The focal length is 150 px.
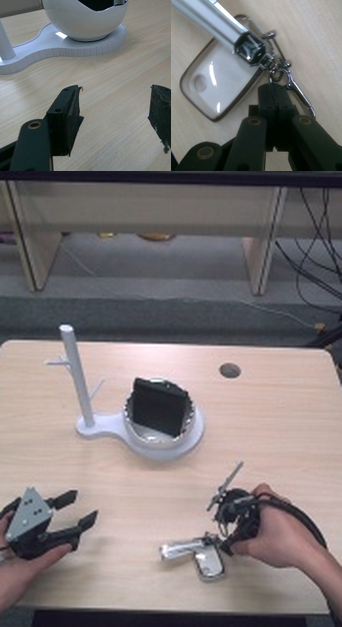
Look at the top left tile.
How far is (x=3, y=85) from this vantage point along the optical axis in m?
0.210

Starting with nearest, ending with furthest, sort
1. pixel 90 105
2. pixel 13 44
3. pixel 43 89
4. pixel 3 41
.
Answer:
1. pixel 90 105
2. pixel 43 89
3. pixel 3 41
4. pixel 13 44

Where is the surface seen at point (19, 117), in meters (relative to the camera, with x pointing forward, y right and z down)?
(0.166, -0.067, 0.033)

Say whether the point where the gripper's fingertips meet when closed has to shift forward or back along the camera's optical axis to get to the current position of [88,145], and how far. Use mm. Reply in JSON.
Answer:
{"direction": "forward", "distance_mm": 23}

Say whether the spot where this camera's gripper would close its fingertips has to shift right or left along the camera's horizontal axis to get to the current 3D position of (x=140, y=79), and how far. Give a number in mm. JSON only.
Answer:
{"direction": "right", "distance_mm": 50}

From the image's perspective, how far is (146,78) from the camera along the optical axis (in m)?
0.197

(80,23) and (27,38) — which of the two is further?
(27,38)

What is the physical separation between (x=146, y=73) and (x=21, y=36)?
0.855 feet

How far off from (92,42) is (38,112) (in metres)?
0.145

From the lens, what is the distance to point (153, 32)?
1.000ft

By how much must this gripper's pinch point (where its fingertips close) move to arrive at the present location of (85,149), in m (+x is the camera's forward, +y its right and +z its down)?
(0.021, -0.022, 0.048)

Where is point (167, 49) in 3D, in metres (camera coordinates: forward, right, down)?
(0.249, 0.141, -0.062)

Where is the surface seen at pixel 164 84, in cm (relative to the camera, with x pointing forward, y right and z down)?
(18.4, 9.9, -0.1)

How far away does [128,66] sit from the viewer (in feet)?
0.718

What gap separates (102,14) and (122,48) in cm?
7.7

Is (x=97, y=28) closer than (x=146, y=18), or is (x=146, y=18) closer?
(x=97, y=28)

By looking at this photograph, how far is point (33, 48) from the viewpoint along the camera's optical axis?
24.9 cm

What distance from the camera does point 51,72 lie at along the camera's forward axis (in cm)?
22.3

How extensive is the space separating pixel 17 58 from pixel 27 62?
0.56 inches

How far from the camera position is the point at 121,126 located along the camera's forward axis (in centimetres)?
14.4

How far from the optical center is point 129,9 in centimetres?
43.4

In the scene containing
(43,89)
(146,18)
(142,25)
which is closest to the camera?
(43,89)

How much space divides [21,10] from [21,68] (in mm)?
1475

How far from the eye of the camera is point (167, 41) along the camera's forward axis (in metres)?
0.271

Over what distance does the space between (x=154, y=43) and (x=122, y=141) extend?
0.209 metres

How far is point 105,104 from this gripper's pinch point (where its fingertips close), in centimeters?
5.9
